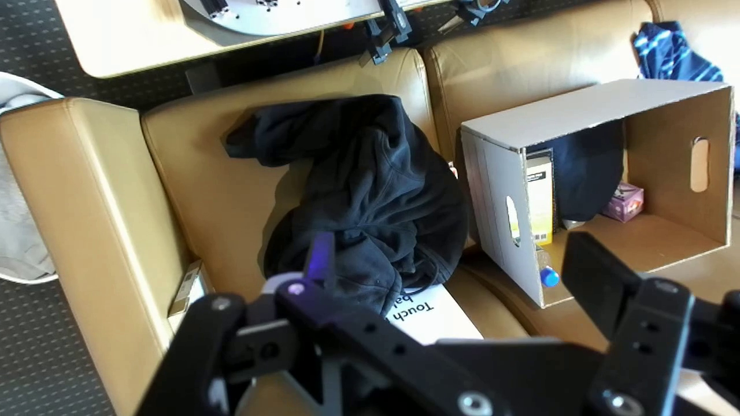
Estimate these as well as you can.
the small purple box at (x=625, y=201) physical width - 7.1 centimeters
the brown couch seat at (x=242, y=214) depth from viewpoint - 86.9 centimeters
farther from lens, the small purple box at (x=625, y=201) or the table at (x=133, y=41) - The small purple box
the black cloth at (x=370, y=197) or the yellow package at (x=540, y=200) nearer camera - The black cloth
